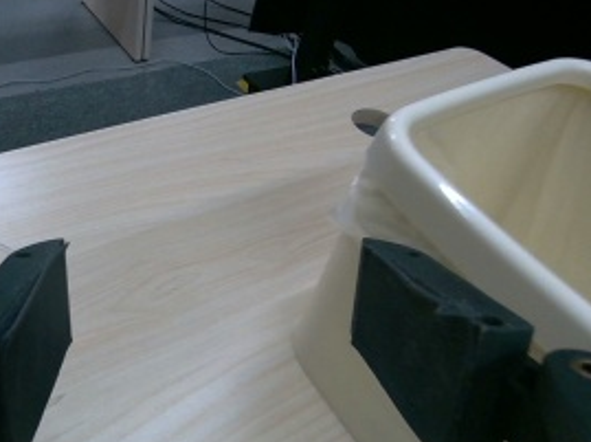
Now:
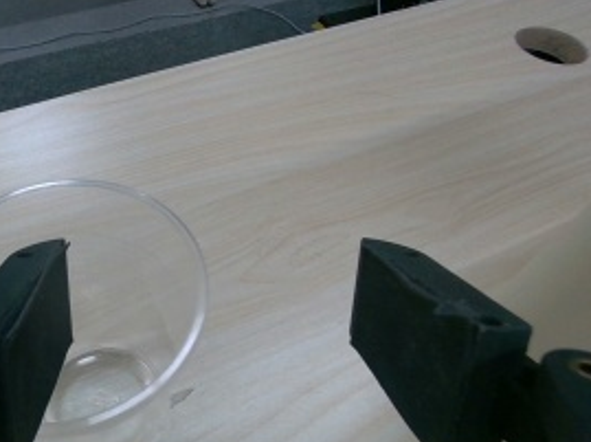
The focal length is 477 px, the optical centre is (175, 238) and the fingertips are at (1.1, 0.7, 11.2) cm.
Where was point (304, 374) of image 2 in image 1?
[153, 381]
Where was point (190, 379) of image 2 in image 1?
[62, 387]
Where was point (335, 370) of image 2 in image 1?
[177, 377]
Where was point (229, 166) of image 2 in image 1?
[112, 218]
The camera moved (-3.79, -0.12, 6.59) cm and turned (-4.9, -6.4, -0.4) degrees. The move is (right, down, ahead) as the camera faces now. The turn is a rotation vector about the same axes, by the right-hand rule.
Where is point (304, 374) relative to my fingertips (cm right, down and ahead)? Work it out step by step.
Same point in image 1: (153, 381)
Lens distortion: small
Corrected for the turn = (153, 381) rotated by (4.9, 6.4, 0.4) degrees = (205, 338)
Shift in x = 205 - 304 = -99 px
Pixels from centre = 205 - 175 = 30 px
Depth = (focal length * move right - pixels from centre * move ahead) / shift = (477 * (-3.79) - 30 * 6.59) / (-99) = (-1807.83 - 197.7) / (-99) = -2005.53 / (-99) = 20.3 cm
Right of the camera = (x - centre x) * depth / focal length = (304 - 175) * 20.3 / 477 = 5.5 cm
Down from the camera = (y - centre y) * depth / focal length = (374 - 238) * 20.3 / 477 = 5.8 cm
From the fingertips = (right, down, depth) - fingertips = (5.5, 5.8, 20.3) - (1.1, 0.7, 11.2) = (4.4, 5.1, 9.1) cm
Between the fingers? no
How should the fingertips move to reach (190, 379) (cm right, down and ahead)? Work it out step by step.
Same point in image 1: (62, 387)
Lens distortion: small
Corrected for the turn = (62, 387) rotated by (4.9, 6.4, 0.4) degrees = (118, 340)
Shift in x = 118 - 190 = -72 px
Pixels from centre = 118 - 175 = -57 px
Depth = (focal length * move right - pixels from centre * move ahead) / shift = (477 * (-3.79) - (-57) * 6.59) / (-72) = (-1807.83 - (-375.63)) / (-72) = -1432.2 / (-72) = 19.9 cm
Right of the camera = (x - centre x) * depth / focal length = (190 - 175) * 19.9 / 477 = 0.6 cm
Down from the camera = (y - centre y) * depth / focal length = (379 - 238) * 19.9 / 477 = 5.9 cm
From the fingertips = (right, down, depth) - fingertips = (0.6, 5.9, 19.9) - (1.1, 0.7, 11.2) = (-0.5, 5.2, 8.7) cm
Between the fingers? no
